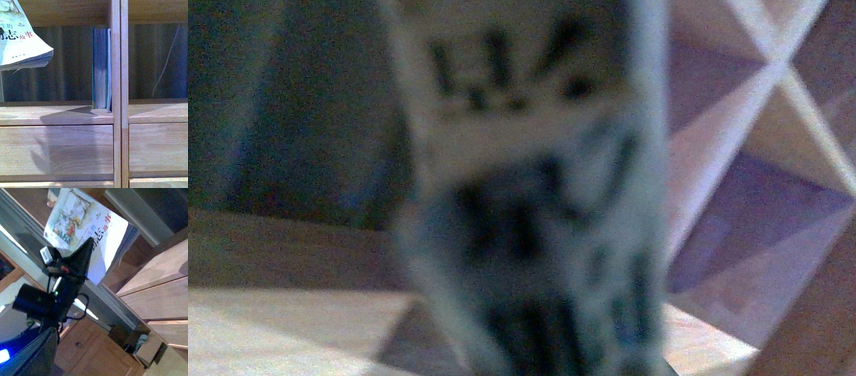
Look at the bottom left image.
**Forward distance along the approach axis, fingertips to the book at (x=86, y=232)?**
12.8 in more.

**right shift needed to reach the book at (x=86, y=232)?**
No.

